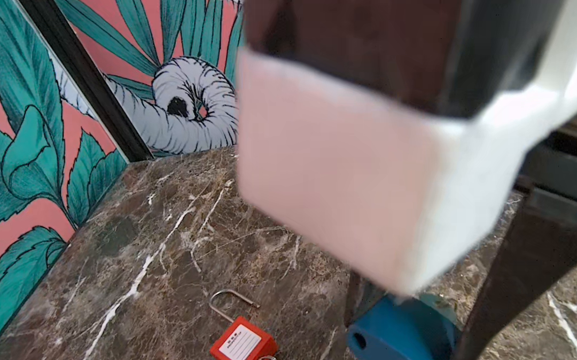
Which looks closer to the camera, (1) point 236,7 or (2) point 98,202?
(1) point 236,7

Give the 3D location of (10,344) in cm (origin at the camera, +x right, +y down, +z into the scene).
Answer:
(-29.9, 17.4, 45.6)

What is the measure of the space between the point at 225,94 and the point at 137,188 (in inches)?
8.22

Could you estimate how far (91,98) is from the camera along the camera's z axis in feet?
2.34

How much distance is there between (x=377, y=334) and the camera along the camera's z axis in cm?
12.1

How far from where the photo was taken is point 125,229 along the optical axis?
0.56m

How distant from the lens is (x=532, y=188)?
0.275 ft

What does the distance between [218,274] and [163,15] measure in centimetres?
40.9

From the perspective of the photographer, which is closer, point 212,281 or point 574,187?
point 574,187

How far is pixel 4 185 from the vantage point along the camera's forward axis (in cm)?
56.6

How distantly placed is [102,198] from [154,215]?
5.46 inches

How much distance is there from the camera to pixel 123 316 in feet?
1.42

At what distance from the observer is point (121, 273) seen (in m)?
0.49

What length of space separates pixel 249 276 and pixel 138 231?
21.0 centimetres

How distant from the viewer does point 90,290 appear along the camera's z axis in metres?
0.48

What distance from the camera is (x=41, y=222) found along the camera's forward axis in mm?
597

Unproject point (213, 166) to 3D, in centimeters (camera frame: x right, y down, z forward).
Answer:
(-11.3, -1.8, 62.5)

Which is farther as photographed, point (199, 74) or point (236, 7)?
point (199, 74)

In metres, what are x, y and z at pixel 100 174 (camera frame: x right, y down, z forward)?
(-0.315, -0.005, 0.711)

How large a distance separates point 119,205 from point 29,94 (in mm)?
193

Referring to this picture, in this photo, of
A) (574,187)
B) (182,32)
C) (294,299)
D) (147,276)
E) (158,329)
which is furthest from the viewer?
(182,32)

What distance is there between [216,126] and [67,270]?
32.9 centimetres

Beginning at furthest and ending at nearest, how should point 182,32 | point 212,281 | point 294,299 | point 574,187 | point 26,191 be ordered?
point 182,32
point 26,191
point 212,281
point 294,299
point 574,187
